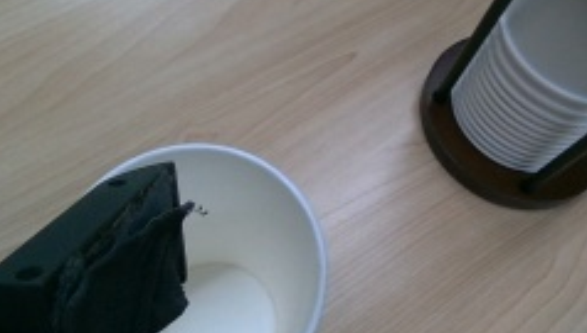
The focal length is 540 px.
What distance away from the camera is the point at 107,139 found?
0.266 metres

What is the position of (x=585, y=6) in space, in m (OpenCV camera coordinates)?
(0.105, -0.058, 0.182)

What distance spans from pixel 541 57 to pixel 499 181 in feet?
0.239

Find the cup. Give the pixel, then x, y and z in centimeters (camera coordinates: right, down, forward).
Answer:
(223, 284), at (-3.0, 5.2, 23.8)

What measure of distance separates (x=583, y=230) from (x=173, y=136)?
21.3 centimetres

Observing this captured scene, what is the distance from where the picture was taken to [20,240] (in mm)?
241

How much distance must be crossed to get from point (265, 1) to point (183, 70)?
66 mm

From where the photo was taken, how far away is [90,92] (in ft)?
0.911

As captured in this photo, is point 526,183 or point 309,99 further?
point 309,99

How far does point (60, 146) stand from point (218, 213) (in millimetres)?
107

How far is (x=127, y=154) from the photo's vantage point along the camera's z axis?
26.4cm

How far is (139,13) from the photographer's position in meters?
0.303

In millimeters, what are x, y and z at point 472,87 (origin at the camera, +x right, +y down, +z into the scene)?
(86, -38, 250)

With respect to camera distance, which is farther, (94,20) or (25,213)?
(94,20)

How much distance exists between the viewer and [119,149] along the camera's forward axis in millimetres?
264

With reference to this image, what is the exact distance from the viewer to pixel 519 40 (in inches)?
8.36

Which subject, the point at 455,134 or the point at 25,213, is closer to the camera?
the point at 25,213

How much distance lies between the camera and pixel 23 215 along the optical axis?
0.246 metres
